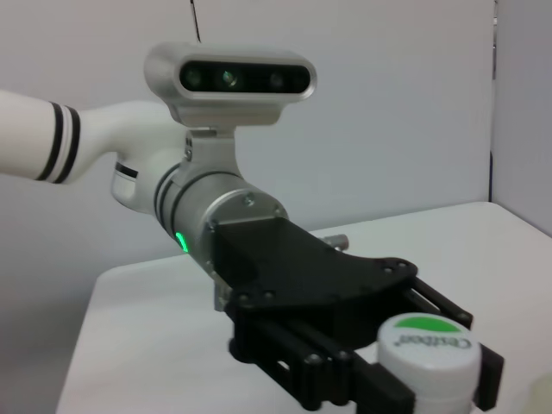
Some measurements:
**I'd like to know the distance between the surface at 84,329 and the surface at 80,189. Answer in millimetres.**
197

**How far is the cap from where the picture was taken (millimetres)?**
152

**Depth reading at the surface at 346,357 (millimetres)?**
156

